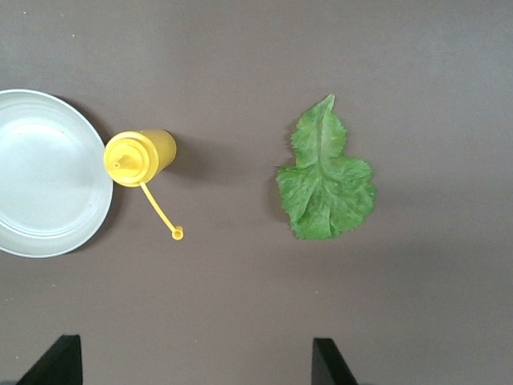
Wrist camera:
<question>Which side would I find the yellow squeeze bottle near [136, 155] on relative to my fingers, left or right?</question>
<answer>left</answer>
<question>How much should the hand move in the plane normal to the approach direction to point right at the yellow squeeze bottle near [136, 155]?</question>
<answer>left: 6.1 centimetres; up: 8.0 centimetres</answer>
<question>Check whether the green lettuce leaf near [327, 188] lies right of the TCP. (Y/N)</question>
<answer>Y</answer>
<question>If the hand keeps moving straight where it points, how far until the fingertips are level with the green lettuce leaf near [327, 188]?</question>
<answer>30.8 centimetres</answer>
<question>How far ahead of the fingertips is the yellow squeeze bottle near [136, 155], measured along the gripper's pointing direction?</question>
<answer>17.2 centimetres</answer>
